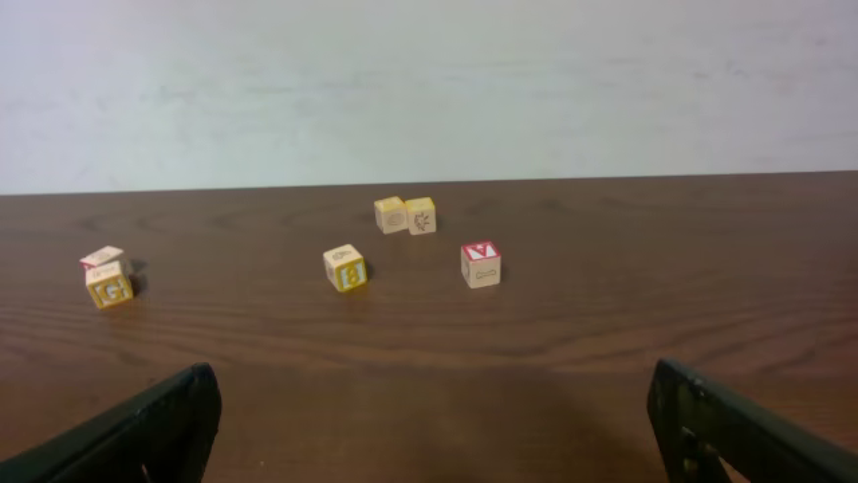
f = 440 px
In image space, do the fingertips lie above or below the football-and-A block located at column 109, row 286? Below
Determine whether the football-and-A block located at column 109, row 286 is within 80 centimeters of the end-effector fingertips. Yes
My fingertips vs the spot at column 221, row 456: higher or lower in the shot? Higher
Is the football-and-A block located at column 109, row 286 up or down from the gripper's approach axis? Down
